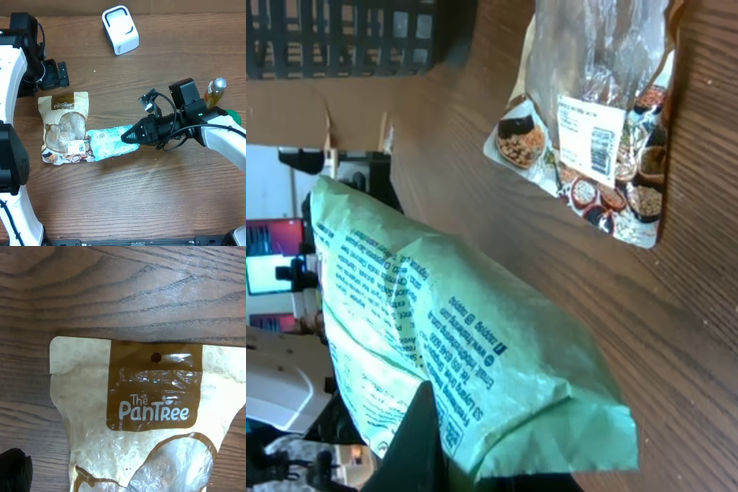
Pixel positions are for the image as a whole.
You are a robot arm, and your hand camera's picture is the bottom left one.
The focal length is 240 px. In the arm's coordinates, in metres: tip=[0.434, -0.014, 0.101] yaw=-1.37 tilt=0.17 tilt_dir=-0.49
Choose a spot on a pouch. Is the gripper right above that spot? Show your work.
Pouch: pixel (153, 429)
Going straight down, the gripper lands at: (127, 389)
Offset right in the picture: about 0.018 m
Offset up in the picture: about -0.030 m
Picture right, in the arm's axes = (cos(yaw), sin(yaw)) = (cos(-1.37), sin(-1.37)) = (0.199, -0.980)
Picture up, in the arm's axes = (-sin(yaw), cos(yaw)) = (0.980, 0.199)
Move = offset right * picture right + offset up * picture up = 0.018 * (0.199, -0.980) + (-0.030) * (0.980, 0.199) = (-0.026, -0.024) m
Target = tip + move = (0.434, -0.014) + (-0.026, -0.024) = (0.408, -0.038) m
Distance to move = sqrt((-0.026)^2 + (-0.024)^2) = 0.035 m
Lined up (within 0.02 m)? 0.035 >= 0.02, so no
